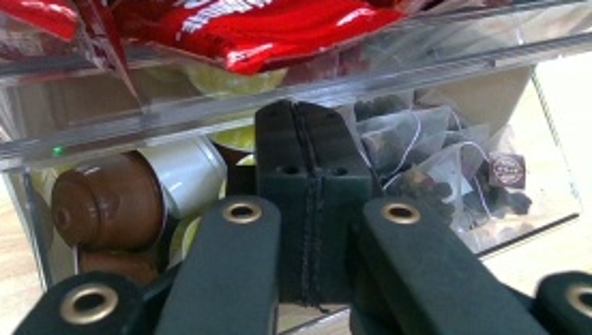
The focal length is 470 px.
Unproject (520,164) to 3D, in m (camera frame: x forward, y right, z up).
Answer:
(0.268, 0.125, 0.002)

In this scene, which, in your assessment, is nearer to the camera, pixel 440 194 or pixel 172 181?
pixel 172 181

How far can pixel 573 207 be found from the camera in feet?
0.850

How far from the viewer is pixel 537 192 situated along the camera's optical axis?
0.268m

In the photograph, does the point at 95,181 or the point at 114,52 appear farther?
the point at 95,181

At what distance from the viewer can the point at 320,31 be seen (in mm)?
64

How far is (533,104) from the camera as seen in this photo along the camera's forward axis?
10.45 inches

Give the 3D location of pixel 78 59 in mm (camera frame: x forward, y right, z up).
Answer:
(78, -38, 19)

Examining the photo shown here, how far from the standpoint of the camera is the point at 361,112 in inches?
9.93

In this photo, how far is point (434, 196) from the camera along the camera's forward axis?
25.1 centimetres

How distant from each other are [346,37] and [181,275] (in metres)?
0.040

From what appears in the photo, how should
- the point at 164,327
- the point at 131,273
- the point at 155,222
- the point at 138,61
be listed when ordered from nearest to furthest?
the point at 164,327
the point at 138,61
the point at 131,273
the point at 155,222

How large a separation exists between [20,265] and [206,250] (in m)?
0.233

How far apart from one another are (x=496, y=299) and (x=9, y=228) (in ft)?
0.908

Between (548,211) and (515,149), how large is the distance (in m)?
0.037

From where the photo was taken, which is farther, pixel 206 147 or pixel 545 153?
pixel 545 153

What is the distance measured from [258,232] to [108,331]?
26mm

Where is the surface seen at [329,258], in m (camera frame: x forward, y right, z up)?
(0.085, 0.006, -0.016)

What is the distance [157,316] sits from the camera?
6.5 centimetres

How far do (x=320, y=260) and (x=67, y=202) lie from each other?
144 mm

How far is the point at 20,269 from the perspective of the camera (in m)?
0.249

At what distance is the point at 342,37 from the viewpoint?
64mm

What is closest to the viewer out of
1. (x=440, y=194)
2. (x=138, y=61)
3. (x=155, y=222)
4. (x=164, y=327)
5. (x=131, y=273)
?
(x=164, y=327)
